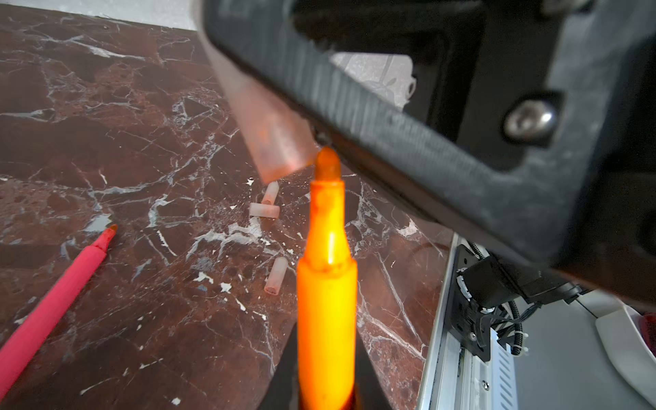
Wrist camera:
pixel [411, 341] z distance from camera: 28.4 centimeters
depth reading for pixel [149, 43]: 41.1 centimeters
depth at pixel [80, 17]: 36.6 centimeters
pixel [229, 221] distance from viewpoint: 27.1 centimeters
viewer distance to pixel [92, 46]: 34.0 centimeters
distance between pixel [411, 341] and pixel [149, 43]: 61.3 centimeters
